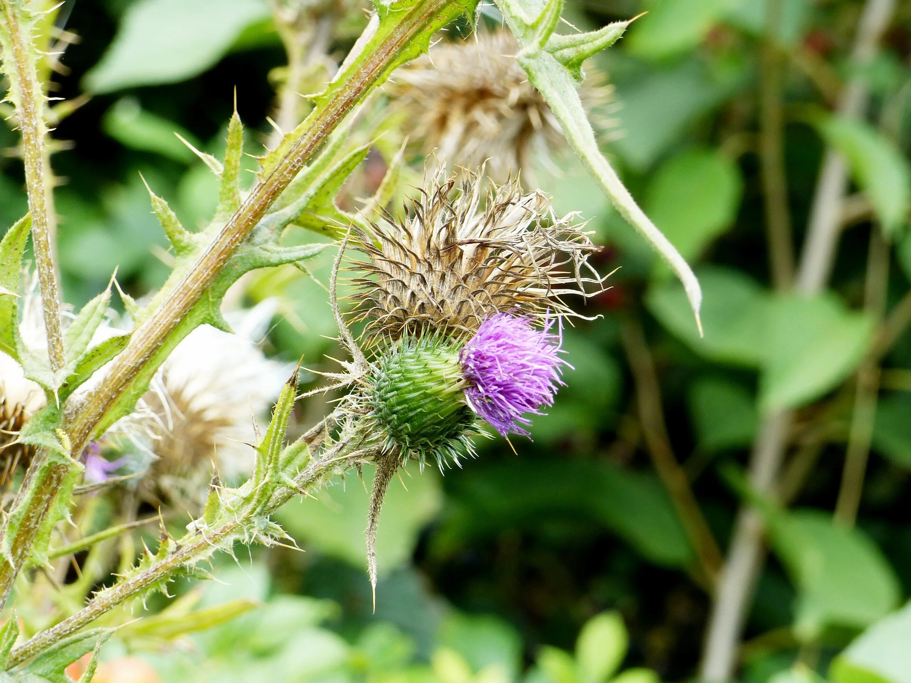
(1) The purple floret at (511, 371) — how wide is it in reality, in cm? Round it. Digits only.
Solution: 2
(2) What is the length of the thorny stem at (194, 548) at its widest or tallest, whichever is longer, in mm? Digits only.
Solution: 69
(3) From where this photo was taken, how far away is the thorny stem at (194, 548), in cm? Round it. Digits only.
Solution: 24
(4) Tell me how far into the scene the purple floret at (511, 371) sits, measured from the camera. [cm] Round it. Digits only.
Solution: 27
